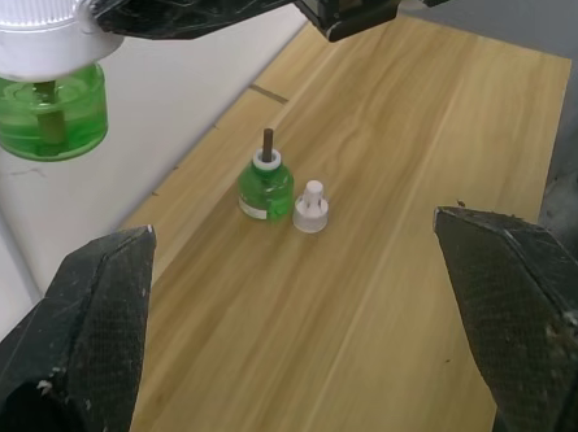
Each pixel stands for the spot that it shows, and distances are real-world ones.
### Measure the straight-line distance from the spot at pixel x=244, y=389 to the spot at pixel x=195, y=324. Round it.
About 5 centimeters, straight-line.

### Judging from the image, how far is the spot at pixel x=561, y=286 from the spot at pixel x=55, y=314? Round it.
Looks like 7 centimeters.

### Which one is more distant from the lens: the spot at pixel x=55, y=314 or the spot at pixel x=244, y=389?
The more distant is the spot at pixel x=244, y=389.

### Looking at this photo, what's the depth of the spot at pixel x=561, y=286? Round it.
7 centimeters from the camera.

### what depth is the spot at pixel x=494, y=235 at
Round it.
The spot at pixel x=494, y=235 sits about 8 centimeters away.

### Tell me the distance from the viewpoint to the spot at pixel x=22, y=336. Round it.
The camera is 6 centimeters from the spot at pixel x=22, y=336.

